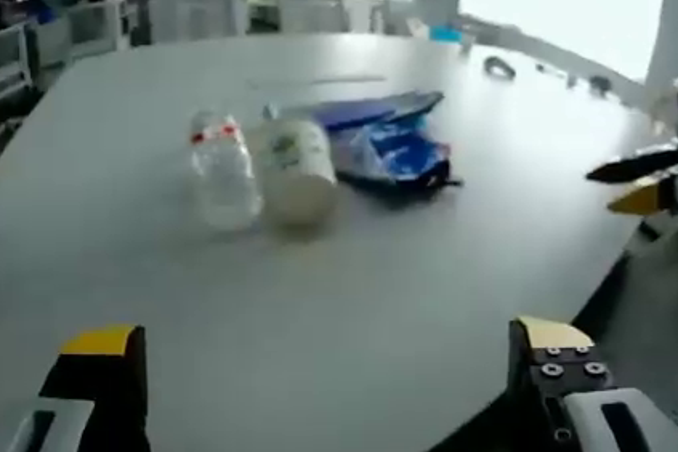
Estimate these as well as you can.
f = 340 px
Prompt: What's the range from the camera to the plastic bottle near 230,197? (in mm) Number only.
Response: 262

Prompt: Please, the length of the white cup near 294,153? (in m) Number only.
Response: 0.096

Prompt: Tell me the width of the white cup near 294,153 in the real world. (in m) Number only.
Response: 0.058

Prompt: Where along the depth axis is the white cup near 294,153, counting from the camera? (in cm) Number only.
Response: 27.1

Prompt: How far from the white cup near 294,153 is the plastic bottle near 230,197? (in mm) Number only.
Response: 62

